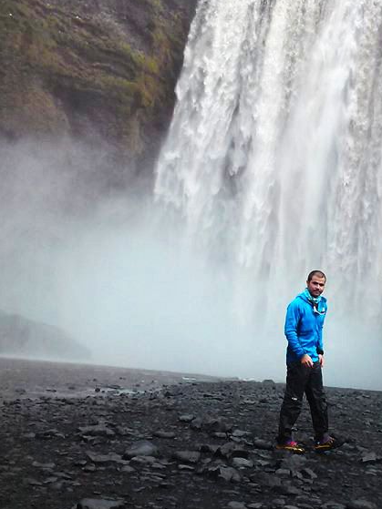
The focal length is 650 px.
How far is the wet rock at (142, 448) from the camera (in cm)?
642.6
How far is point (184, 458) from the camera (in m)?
6.285
